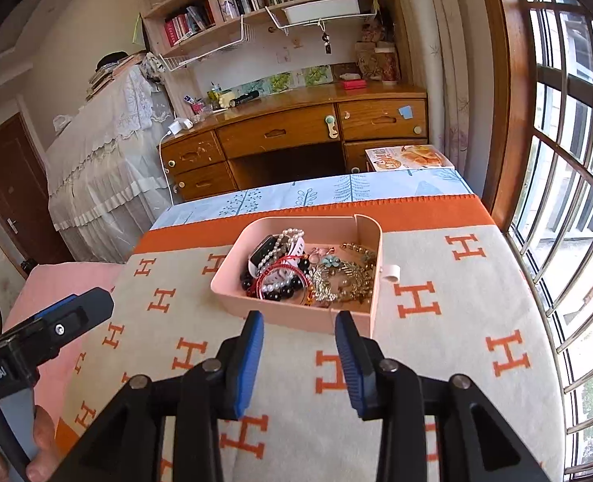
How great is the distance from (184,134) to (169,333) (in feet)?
3.277

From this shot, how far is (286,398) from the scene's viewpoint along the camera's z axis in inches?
7.74

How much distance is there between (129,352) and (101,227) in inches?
57.61

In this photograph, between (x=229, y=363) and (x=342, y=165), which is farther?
(x=342, y=165)

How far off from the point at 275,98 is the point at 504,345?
1.207 meters

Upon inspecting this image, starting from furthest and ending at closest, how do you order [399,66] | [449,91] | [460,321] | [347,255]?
[399,66], [449,91], [347,255], [460,321]

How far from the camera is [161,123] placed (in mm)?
1097

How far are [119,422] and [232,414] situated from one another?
3.7 cm

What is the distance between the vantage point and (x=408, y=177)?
0.414m

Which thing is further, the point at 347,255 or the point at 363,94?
the point at 363,94

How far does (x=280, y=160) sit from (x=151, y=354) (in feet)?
3.787

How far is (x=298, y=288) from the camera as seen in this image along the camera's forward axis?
0.922 feet

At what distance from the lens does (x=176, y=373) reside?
0.775 feet

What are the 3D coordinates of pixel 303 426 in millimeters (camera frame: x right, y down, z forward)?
(6, 160, 173)

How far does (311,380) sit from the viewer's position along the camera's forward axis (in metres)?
0.205

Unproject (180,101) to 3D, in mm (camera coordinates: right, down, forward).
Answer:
(-637, -775, 1116)

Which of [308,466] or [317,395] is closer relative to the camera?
[308,466]

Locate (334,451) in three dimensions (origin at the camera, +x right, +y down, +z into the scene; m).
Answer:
(0.031, 0.172, 0.150)

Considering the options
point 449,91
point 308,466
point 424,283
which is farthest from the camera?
point 449,91

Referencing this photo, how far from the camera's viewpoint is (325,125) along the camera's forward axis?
33.66 inches

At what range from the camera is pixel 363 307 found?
247 millimetres

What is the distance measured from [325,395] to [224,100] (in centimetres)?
139.2

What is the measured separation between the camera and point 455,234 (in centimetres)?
28.6
